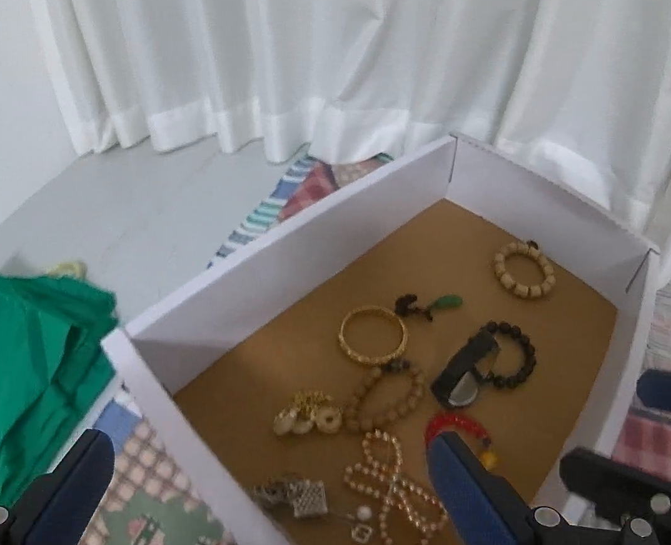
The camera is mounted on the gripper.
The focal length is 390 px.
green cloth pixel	x=4, y=374
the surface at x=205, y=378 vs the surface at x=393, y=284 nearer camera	the surface at x=205, y=378
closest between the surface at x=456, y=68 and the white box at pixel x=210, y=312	the white box at pixel x=210, y=312
